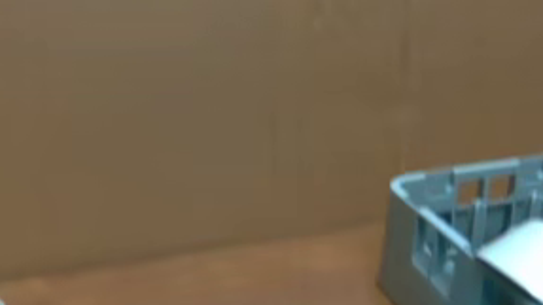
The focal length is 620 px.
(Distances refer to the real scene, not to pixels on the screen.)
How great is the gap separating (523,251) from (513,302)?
40mm

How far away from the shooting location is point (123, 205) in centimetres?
64.9

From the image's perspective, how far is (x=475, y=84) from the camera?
2.351 ft

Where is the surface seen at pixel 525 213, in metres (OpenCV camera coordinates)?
(0.247, 0.062, 0.637)

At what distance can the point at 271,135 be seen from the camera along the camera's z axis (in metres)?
0.67

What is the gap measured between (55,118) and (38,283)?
0.18 metres

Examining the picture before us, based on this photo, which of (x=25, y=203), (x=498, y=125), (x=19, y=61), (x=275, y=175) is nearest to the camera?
(x=19, y=61)

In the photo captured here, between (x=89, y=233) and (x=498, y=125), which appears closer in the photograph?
(x=89, y=233)

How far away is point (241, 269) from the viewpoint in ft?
2.10

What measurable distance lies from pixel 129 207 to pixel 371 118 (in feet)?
0.92

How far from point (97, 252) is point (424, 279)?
34.5cm

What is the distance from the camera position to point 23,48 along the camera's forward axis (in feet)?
1.89

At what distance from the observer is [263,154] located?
2.203 ft

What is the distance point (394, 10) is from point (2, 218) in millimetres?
461

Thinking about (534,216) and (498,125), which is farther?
(498,125)

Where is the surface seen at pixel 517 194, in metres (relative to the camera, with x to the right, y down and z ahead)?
(0.235, 0.042, 0.627)

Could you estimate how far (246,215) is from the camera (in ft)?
2.26

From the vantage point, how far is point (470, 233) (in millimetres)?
626

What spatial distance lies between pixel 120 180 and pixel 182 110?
0.327ft

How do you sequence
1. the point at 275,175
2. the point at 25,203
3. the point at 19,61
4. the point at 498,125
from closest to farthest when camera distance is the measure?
the point at 19,61
the point at 25,203
the point at 275,175
the point at 498,125

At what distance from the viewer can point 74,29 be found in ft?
1.91

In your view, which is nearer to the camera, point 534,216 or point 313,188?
point 534,216

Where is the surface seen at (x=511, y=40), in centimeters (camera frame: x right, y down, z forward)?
(25.5, -11.8, 71.2)
